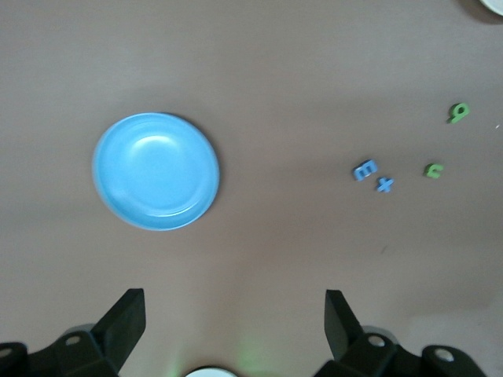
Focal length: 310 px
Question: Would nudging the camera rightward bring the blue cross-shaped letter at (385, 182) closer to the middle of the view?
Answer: Yes

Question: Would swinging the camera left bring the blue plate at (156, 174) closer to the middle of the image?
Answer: Yes

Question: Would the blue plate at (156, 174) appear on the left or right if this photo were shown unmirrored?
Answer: Left

